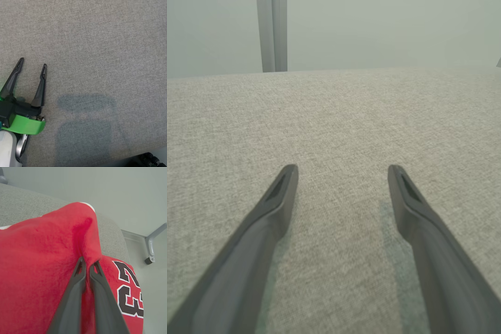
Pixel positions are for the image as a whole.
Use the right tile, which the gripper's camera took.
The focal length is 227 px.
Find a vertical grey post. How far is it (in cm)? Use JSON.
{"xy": [268, 34], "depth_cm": 52.8}
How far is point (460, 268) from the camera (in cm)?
5.9
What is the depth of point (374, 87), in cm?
24.6
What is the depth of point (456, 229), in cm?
10.8
